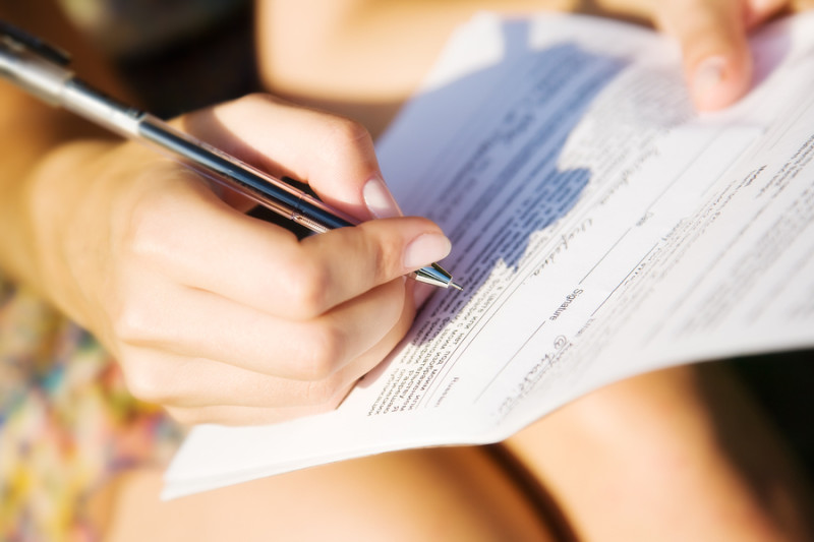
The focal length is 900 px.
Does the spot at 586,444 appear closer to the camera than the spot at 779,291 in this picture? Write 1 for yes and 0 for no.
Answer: 0
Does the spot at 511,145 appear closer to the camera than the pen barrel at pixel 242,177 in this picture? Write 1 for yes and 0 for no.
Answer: 0
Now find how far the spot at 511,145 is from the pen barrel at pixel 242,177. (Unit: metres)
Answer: 0.111
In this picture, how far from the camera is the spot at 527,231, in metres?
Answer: 0.283
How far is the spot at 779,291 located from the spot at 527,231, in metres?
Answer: 0.085
